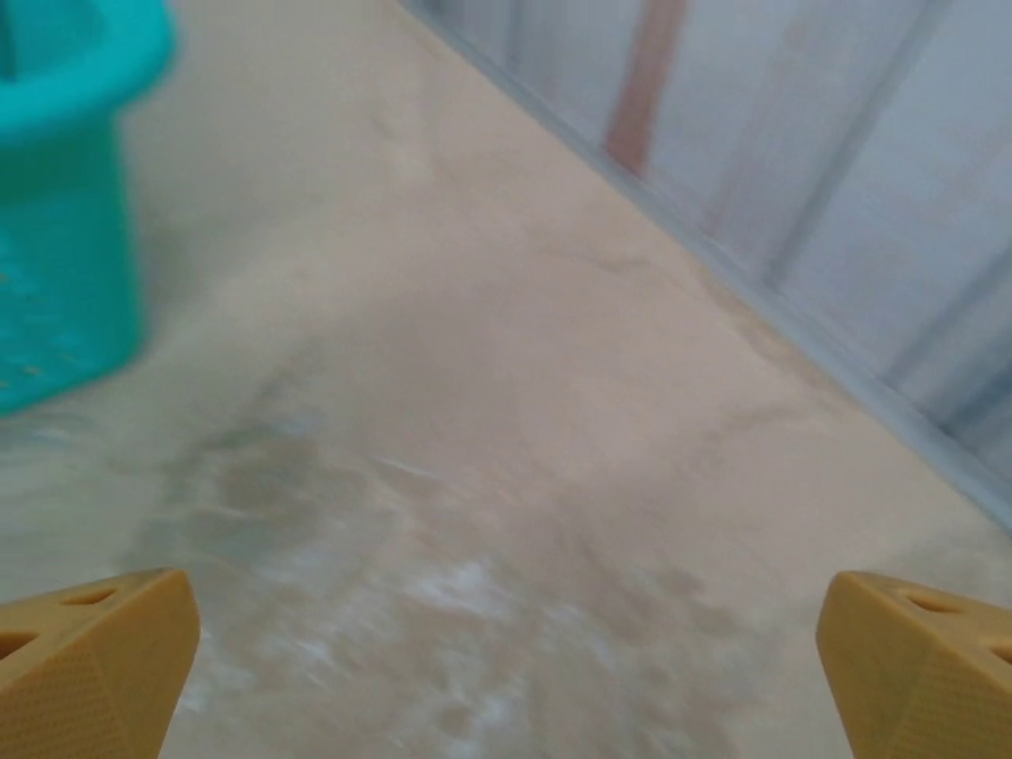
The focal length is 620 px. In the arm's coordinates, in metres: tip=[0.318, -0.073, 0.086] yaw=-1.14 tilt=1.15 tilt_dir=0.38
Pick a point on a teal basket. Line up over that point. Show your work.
Teal basket: at (79, 59)
Spot straight below the gripper: (480, 704)
Error right in the picture ≈ -0.082 m
Error up in the picture ≈ 0.084 m
Picture right, in the arm's axes = (cos(yaw), sin(yaw)) = (cos(-1.14), sin(-1.14)) = (0.418, -0.909)
Picture up, in the arm's axes = (-sin(yaw), cos(yaw)) = (0.909, 0.418)
Move = error right · picture right + error up · picture up = -0.082 · (0.418, -0.909) + 0.084 · (0.909, 0.418) = (0.042, 0.110) m
Target = tip + move = (0.318, -0.073) + (0.042, 0.110) = (0.360, 0.037) m
Distance to move = √(0.042² + 0.110²) = 0.118 m
Lined up before the move (within 0.02 m)? 0.118 ≥ 0.02, so no
